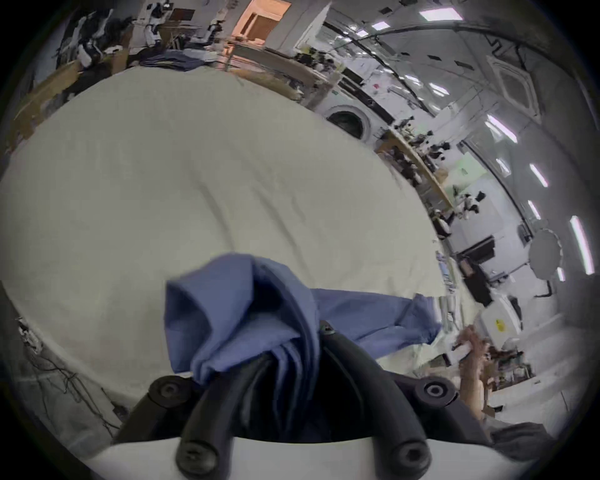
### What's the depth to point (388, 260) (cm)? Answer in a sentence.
The depth at point (388, 260) is 45.4 centimetres.

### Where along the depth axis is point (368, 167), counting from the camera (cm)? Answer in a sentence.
Point (368, 167) is at a depth of 75.0 centimetres.

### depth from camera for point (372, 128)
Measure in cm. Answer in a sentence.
Point (372, 128) sits 122.2 centimetres from the camera.

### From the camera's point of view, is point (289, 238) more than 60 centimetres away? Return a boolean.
False

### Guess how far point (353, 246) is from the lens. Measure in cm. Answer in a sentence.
From the viewpoint of this photo, point (353, 246) is 39.1 centimetres away.

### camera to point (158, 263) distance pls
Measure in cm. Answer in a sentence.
In camera coordinates, point (158, 263) has a depth of 17.4 centimetres.

